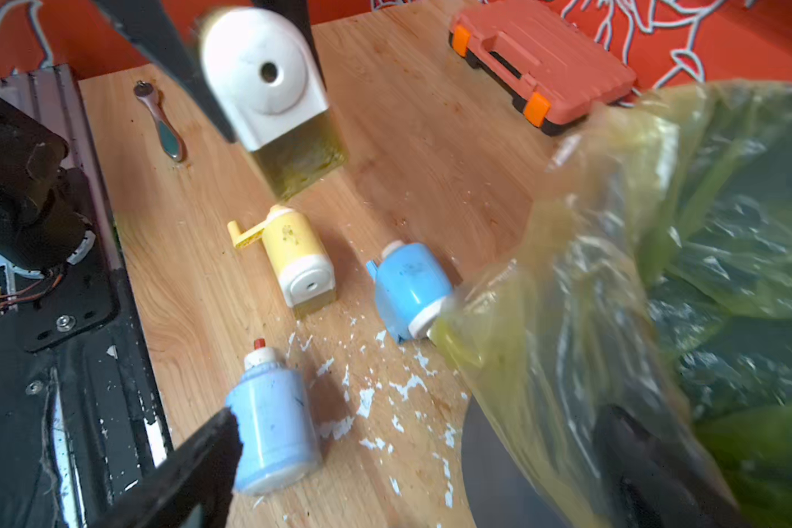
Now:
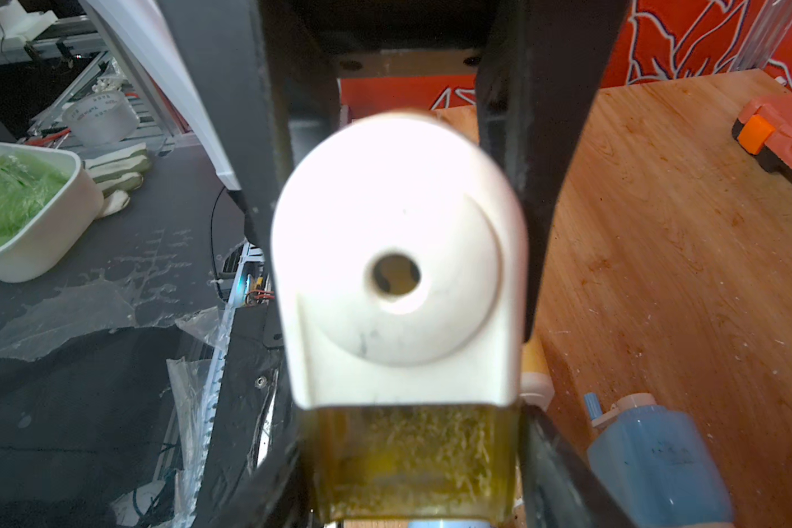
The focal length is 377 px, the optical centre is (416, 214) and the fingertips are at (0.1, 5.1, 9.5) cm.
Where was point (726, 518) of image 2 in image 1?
[447, 293]
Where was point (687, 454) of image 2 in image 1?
[421, 265]
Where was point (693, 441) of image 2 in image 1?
[425, 257]
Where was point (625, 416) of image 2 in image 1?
[385, 259]
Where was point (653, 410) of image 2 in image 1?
[400, 248]
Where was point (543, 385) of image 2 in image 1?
[321, 264]
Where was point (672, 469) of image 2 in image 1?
[412, 278]
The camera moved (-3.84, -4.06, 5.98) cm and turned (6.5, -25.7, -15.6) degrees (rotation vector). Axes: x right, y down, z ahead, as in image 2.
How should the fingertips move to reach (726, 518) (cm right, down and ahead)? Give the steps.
Same point in image 1: (447, 293)
Lens distortion: small, but non-square pixels can throw off triangulation
Estimated depth: about 21.4 cm
Right of the camera: about 17.7 cm
Down from the camera: about 16.1 cm
Offset = (right, down, depth) - fingertips = (17.7, 16.1, 21.4) - (0.1, 5.1, 9.5) = (17.6, 11.0, 11.9) cm
Would the fingertips close on that exact spot? no
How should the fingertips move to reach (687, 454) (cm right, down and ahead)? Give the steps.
Same point in image 1: (421, 265)
Lens distortion: small, but non-square pixels can throw off triangulation
Estimated depth: about 23.1 cm
Right of the camera: about 16.7 cm
Down from the camera: about 13.8 cm
Offset = (right, down, depth) - fingertips = (16.7, 13.8, 23.1) - (0.1, 5.1, 9.5) = (16.6, 8.7, 13.6) cm
Would the fingertips close on that exact spot? no
